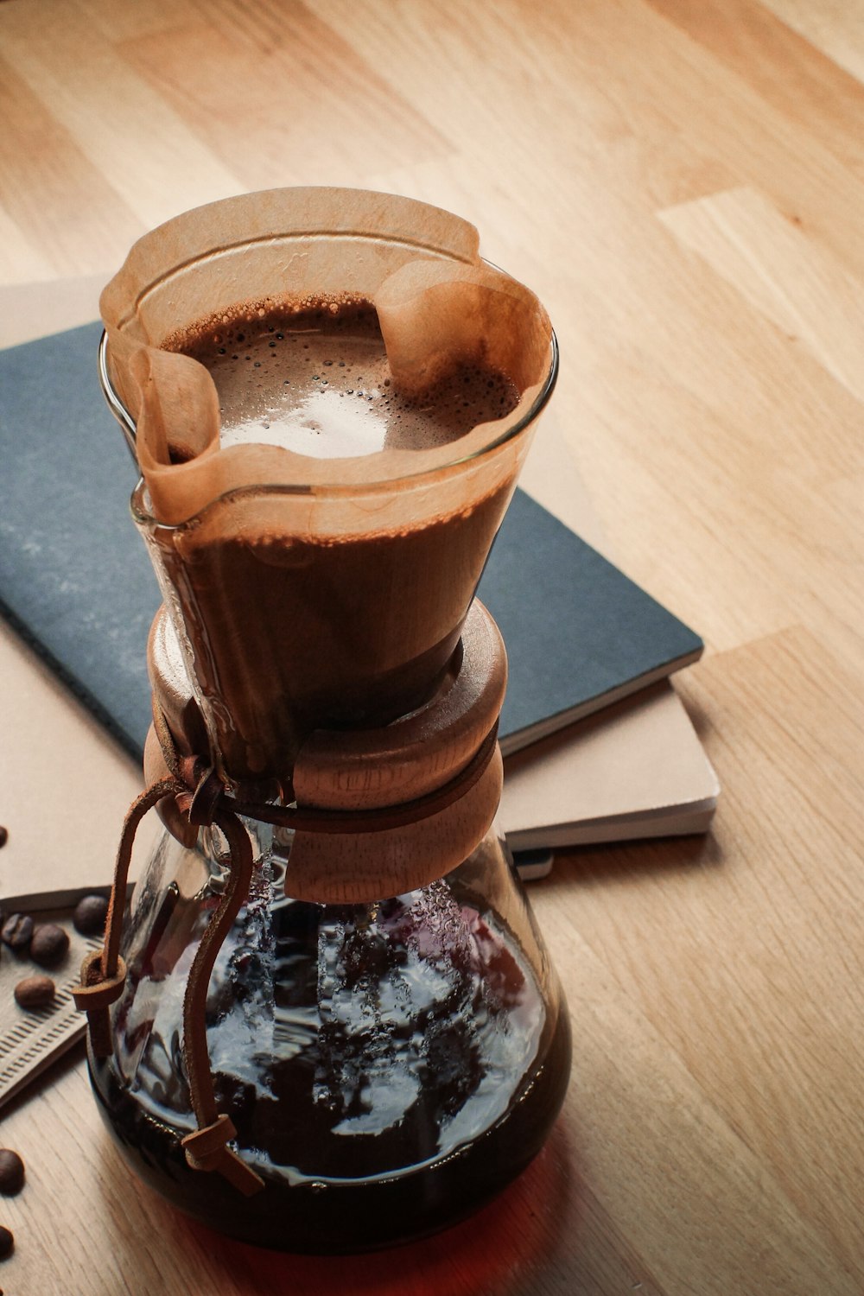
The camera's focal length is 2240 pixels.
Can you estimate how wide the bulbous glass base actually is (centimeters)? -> 12.3
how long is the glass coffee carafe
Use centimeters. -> 25.1
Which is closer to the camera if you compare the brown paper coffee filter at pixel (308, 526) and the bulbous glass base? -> brown paper coffee filter
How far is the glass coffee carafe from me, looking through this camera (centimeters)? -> 50.8
